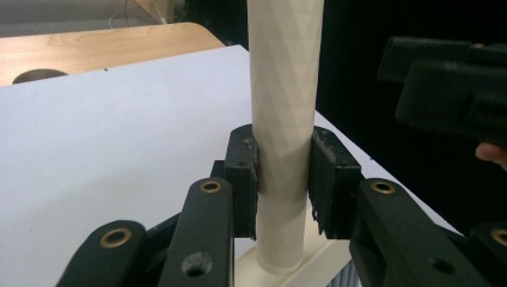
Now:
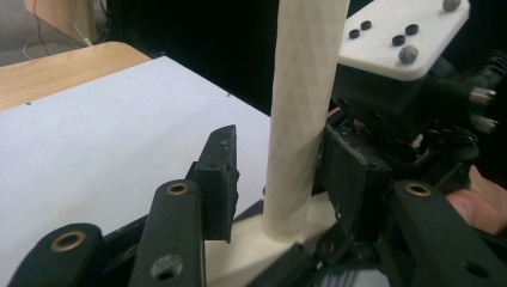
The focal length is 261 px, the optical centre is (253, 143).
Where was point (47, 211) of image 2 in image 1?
[101, 183]
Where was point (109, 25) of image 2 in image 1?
[186, 8]
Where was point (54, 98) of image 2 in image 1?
[129, 69]
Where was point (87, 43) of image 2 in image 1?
[163, 23]
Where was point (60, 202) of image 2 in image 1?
[115, 177]
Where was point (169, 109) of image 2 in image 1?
[235, 100]
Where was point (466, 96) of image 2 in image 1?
moved
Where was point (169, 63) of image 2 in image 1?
[242, 53]
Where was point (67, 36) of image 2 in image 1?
[147, 14]
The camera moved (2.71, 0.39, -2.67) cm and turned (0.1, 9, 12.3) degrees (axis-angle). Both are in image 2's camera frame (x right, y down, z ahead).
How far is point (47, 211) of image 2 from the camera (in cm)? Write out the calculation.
In image 1: (101, 183)
Lens distortion: small
Corrected for the turn = (101, 183) rotated by (-0.1, -9, -12.3) degrees = (54, 228)
Shift in y = 228 − 211 = 17 px
Pixels from centre = 228 − 143 = 85 px
Depth = (focal length × move down − pixels from centre × move ahead) ÷ shift = (261 × 0.39 − 85 × (-2.67)) ÷ 17 = (101.79 − (-226.95)) ÷ 17 = 328.74 ÷ 17 = 19.3 cm
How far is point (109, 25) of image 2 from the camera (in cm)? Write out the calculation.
In image 1: (186, 8)
Lens distortion: small
Corrected for the turn = (186, 8) rotated by (-0.1, -9, -12.3) degrees = (111, 23)
Shift in x = 111 − 109 = 2 px, too small to triangulate
Depth by eye ≈ 122.4 cm
